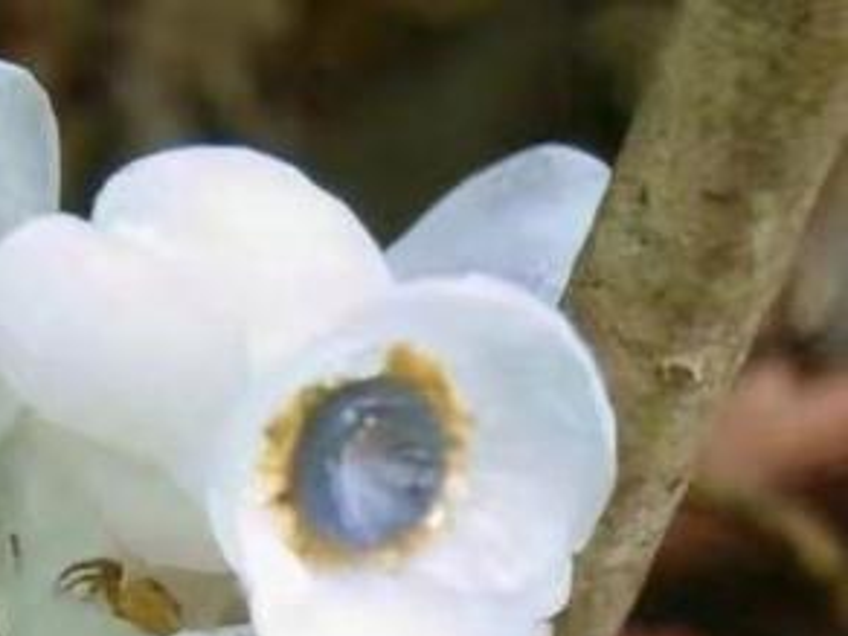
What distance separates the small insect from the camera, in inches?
approx. 7.4 inches
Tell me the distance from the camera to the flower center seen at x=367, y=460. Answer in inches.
approx. 6.9 inches
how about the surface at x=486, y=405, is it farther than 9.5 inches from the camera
no
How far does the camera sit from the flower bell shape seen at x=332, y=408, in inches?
approx. 6.8 inches
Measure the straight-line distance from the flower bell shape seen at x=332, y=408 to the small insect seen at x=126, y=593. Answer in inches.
approx. 0.6 inches
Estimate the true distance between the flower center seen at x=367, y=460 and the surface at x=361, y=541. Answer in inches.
approx. 0.1 inches
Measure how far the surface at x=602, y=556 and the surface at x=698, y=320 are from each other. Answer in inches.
approx. 0.4 inches
